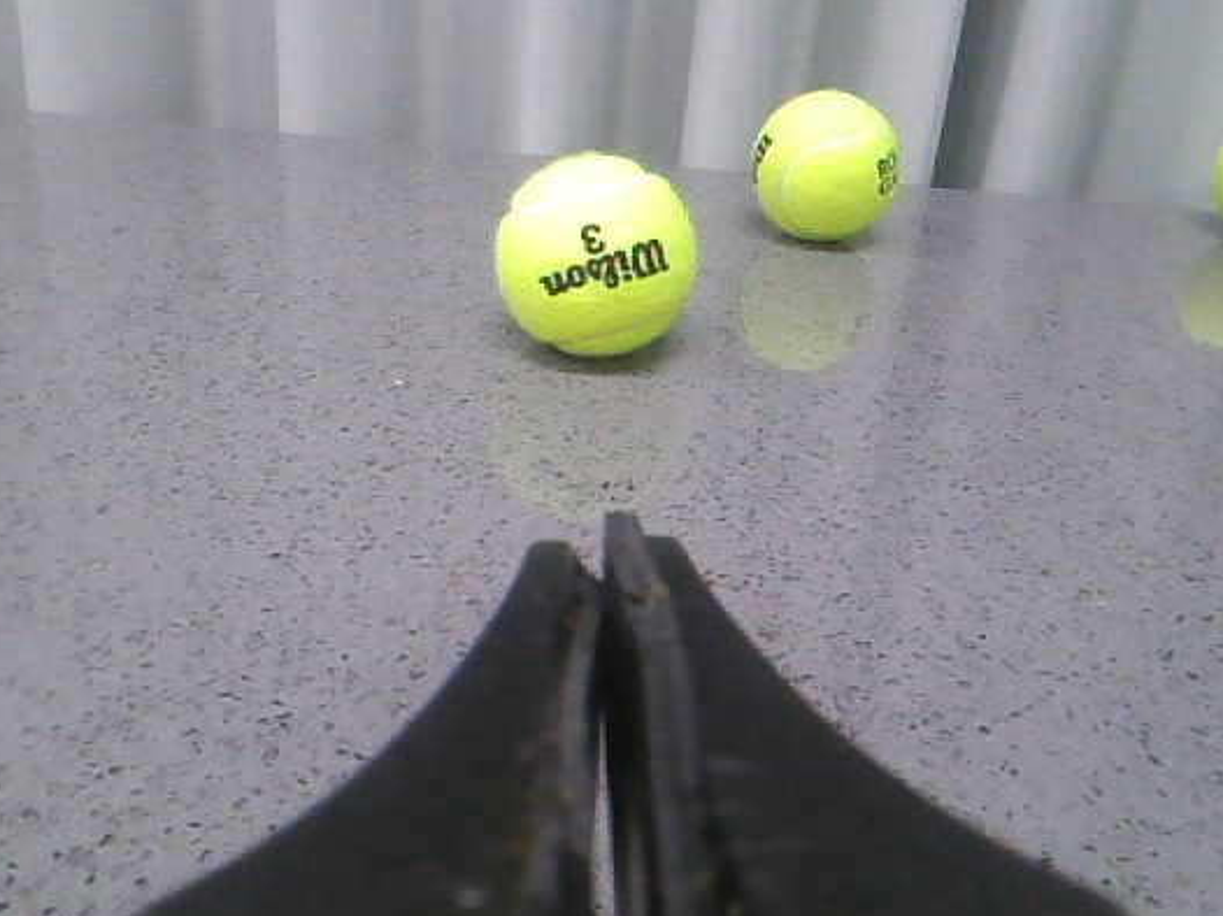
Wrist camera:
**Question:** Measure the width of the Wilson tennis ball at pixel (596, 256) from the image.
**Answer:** Close to 6.4 cm.

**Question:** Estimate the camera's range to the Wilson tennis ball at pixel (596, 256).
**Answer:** Close to 34.9 cm.

